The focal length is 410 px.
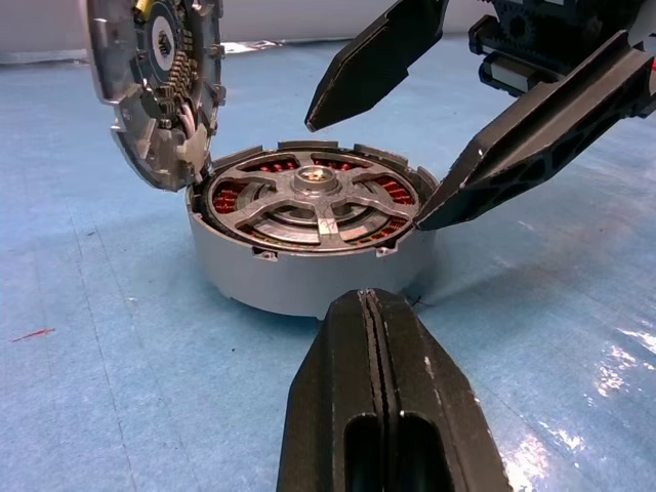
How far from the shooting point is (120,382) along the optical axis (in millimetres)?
125

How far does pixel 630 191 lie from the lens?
25.3cm

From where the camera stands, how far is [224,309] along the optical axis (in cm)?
15.3

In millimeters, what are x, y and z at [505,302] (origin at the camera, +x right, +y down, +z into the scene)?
(71, 21, 162)

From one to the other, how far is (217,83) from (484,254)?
14.1 cm

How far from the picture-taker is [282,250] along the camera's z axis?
12.0 centimetres

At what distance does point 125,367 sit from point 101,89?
0.085 meters

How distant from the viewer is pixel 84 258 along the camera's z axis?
17.4cm

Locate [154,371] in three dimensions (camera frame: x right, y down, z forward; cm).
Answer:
(-5.7, 3.9, 12.8)

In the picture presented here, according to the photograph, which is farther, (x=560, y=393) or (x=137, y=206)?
(x=137, y=206)

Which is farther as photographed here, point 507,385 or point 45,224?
point 45,224

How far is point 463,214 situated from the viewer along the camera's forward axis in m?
0.127

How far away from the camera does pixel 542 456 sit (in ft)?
0.365

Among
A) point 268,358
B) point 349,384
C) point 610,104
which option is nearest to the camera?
point 349,384

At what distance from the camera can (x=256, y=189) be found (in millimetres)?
152

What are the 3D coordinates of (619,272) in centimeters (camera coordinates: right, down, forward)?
(13.3, 1.0, 18.3)

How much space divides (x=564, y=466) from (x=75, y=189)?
25.8 centimetres

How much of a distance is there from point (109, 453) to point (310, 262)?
0.246 feet

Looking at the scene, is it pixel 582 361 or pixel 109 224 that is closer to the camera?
pixel 582 361

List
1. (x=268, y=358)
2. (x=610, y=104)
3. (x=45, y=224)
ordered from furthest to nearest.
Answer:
(x=45, y=224) → (x=268, y=358) → (x=610, y=104)

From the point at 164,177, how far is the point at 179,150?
17 millimetres

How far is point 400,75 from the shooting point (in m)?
0.173

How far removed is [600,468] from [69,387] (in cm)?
15.7
